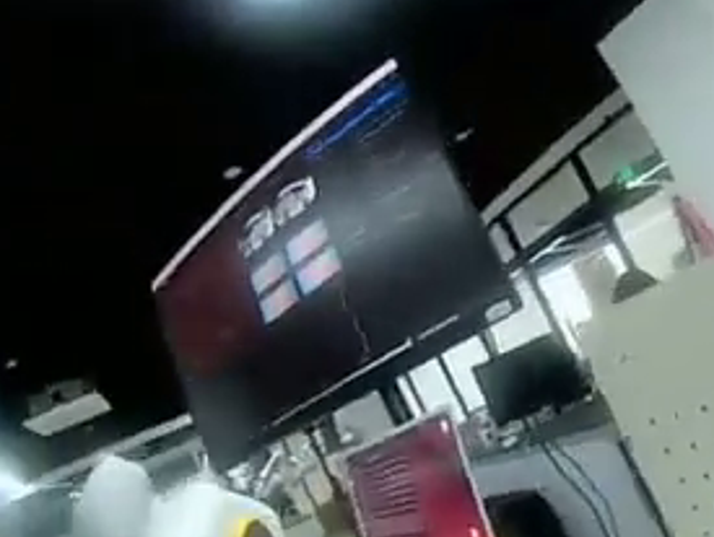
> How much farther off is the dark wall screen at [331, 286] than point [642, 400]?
The dark wall screen at [331, 286] is farther by 1.2 ft.
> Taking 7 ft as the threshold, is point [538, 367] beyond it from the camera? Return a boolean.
True
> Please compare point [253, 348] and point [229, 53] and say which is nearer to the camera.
Point [253, 348], I think.
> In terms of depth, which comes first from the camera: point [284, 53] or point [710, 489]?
Point [710, 489], it seems.
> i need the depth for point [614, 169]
That's 12.1 ft.
